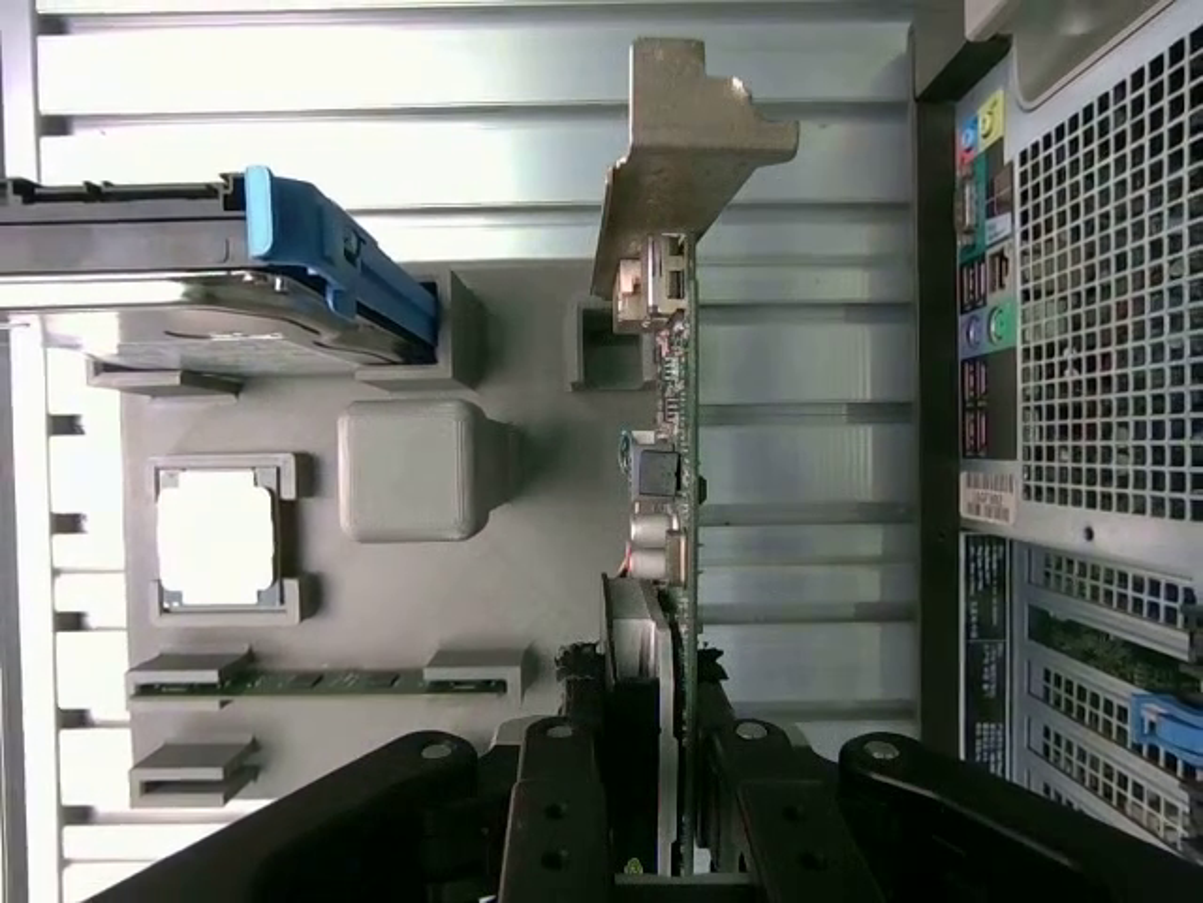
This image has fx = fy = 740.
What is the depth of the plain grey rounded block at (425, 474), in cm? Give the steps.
Actual size ≈ 2.8 cm
Edges: (424, 402), (427, 541)
Apparent size = √((427 − 424)² + (541 − 402)²) = 139 px
Distance from the camera = focal length × actual size / apparent size = 740 × 2.8 / 139 = 14.9 cm
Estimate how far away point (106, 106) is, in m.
0.296
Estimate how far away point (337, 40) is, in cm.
29.3
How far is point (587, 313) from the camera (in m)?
0.252
